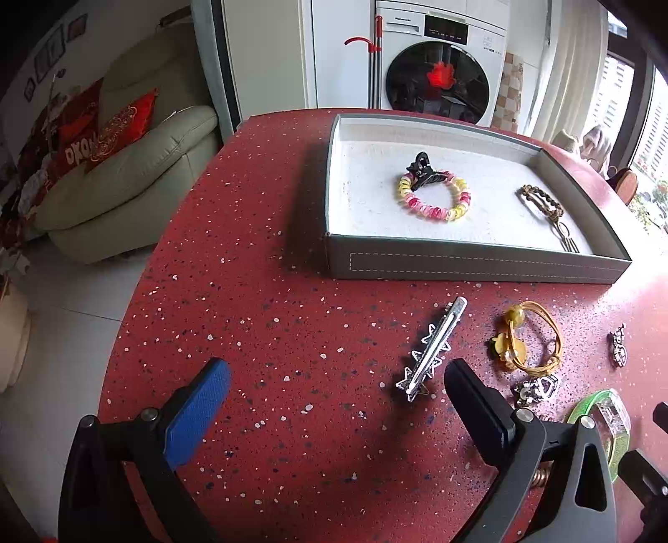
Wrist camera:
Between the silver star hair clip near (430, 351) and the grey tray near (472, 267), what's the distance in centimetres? Around 5.9 centimeters
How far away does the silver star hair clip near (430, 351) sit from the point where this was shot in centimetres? Around 12.3 centimeters
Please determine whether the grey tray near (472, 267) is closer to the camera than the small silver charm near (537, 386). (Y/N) N
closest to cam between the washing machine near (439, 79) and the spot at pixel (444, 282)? The spot at pixel (444, 282)
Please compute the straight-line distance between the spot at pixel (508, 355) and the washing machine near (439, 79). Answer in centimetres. Around 122.9 centimeters
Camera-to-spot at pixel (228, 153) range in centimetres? Around 28.1 centimeters
